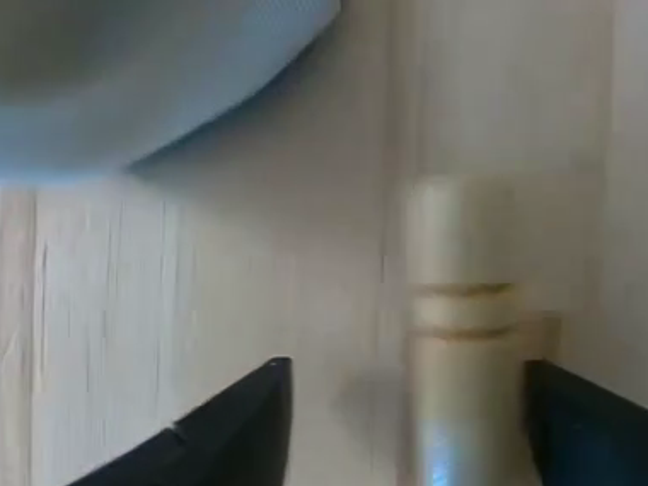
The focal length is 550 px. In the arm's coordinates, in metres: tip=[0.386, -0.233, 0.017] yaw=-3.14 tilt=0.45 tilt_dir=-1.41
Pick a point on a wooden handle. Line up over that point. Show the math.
Wooden handle: pixel (466, 364)
Going straight down, the gripper lands at: (406, 391)
Offset right in the image: about 0.011 m
Offset up in the image: about 0.006 m
Image right, in the arm's axes = (cos(yaw), sin(yaw)) = (cos(-3.14), sin(-3.14)) = (-1.000, -0.002)
Image up, in the arm's axes = (-sin(yaw), cos(yaw)) = (0.002, -1.000)
Move = offset right * image right + offset up * image up = 0.011 * (-1.000, -0.002) + 0.006 * (0.002, -1.000) = (-0.011, -0.006) m
Target = tip + move = (0.386, -0.233) + (-0.011, -0.006) = (0.375, -0.239) m
Distance to move = sqrt((-0.011)^2 + (-0.006)^2) = 0.013 m
Lined up before the move (within 0.02 m)? 0.013 < 0.02, so yes
